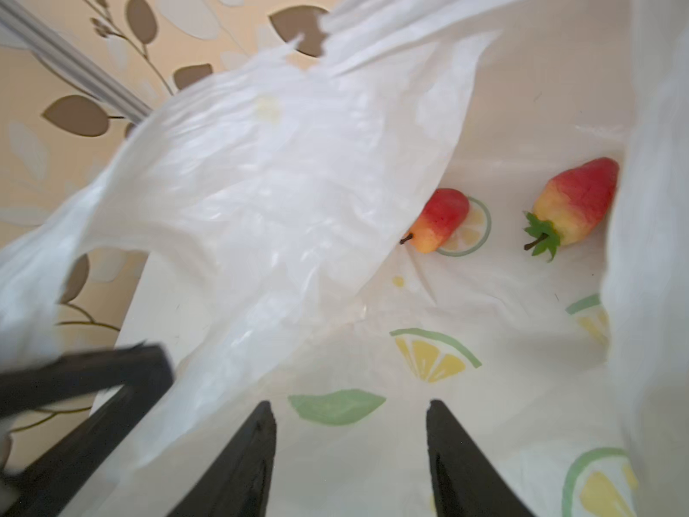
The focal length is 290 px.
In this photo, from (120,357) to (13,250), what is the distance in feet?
0.15

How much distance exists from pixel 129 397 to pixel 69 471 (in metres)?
0.02

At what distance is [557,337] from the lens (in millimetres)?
229

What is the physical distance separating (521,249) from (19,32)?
792 mm

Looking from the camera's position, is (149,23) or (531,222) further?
(149,23)

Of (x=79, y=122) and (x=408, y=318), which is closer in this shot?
(x=408, y=318)

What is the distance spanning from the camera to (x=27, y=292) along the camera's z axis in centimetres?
9.4

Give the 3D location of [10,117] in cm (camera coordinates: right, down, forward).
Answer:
(-53.6, -21.2, 46.9)

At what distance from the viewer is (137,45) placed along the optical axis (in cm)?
48.4

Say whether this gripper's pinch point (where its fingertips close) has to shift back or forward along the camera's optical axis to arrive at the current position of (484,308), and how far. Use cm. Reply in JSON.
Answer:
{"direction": "forward", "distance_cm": 16.8}

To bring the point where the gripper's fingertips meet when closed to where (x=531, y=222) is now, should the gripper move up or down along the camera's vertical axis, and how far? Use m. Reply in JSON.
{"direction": "up", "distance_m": 0.080}

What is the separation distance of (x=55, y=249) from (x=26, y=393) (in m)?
0.04

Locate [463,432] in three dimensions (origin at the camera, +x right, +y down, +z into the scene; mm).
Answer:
(32, 43, 77)

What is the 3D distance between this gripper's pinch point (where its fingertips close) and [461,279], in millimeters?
220

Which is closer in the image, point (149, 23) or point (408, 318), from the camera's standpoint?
point (408, 318)

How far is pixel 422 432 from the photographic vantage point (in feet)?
0.82

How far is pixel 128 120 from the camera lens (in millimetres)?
616

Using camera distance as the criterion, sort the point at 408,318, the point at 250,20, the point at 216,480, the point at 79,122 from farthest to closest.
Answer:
the point at 79,122
the point at 250,20
the point at 408,318
the point at 216,480

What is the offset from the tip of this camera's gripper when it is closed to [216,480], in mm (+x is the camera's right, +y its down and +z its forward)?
(-28, -4, -33)

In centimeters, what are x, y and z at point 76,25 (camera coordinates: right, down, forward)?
(-43.7, -35.6, 47.1)

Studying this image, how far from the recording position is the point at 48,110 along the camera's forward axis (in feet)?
1.67

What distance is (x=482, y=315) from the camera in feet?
0.86

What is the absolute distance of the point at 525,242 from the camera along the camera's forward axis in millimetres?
266

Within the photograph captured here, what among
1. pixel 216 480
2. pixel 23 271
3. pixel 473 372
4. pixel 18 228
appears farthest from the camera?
pixel 18 228

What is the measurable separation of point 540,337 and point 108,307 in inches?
28.13

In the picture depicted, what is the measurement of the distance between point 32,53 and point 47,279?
67.2cm

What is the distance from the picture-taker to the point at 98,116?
569 millimetres
